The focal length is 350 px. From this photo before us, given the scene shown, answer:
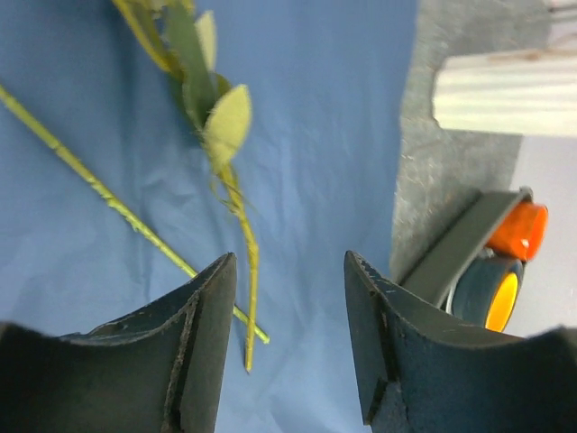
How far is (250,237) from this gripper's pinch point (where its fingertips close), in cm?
7.1

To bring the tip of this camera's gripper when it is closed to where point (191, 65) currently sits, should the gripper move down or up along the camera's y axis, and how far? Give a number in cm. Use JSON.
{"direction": "up", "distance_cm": 8.9}

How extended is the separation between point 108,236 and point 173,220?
1.52 inches

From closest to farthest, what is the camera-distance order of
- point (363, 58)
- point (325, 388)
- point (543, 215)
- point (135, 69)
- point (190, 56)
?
point (190, 56), point (135, 69), point (363, 58), point (325, 388), point (543, 215)

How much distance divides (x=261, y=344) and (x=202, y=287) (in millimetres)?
219

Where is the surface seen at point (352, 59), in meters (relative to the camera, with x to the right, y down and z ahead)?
(0.049, -0.135, 0.297)

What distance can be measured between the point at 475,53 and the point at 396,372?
49.7cm

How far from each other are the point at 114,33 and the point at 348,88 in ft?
0.61

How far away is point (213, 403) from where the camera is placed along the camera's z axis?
0.11 metres

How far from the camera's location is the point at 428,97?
39.9 centimetres

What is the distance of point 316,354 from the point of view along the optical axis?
1.176 ft

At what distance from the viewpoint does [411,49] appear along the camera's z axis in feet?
1.16

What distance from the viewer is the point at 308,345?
348 millimetres

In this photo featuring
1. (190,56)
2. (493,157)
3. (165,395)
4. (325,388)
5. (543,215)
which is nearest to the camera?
(165,395)

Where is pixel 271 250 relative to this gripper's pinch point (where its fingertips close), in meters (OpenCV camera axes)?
(-0.016, 0.007, 0.137)

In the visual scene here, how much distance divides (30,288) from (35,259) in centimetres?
1.5

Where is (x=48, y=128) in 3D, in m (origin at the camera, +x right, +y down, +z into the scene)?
(-0.117, -0.043, 0.167)

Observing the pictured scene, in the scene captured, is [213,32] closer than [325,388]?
Yes

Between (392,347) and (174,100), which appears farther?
(174,100)

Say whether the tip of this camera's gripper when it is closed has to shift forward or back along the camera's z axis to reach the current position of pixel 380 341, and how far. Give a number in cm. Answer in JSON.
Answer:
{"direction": "back", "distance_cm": 6.1}

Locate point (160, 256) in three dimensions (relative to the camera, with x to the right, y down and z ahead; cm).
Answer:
(-8.4, 2.4, 22.2)

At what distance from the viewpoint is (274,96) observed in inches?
9.93

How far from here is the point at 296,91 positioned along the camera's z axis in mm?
265

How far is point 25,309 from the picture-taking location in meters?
0.18

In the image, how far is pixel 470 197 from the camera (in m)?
0.55

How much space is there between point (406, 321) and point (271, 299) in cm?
23.1

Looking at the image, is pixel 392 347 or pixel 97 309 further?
pixel 97 309
